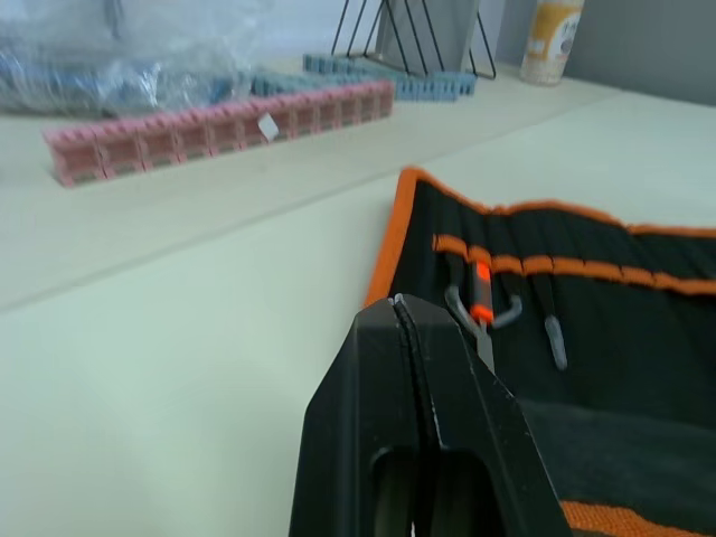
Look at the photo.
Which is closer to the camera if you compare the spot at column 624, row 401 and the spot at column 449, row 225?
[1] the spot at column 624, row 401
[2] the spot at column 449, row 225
1
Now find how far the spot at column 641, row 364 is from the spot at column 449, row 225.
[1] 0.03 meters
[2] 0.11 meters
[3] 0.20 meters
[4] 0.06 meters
2
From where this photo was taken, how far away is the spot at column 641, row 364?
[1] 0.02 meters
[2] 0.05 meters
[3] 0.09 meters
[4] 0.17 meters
4
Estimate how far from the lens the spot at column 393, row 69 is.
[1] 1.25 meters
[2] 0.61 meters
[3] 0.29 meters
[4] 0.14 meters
2
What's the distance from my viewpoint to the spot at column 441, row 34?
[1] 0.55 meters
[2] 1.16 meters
1
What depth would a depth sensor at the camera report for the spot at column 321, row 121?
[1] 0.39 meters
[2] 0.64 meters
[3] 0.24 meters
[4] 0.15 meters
1
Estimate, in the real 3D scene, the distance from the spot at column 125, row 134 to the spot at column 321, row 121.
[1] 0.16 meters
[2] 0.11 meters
1
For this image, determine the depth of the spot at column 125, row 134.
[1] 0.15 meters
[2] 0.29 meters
2
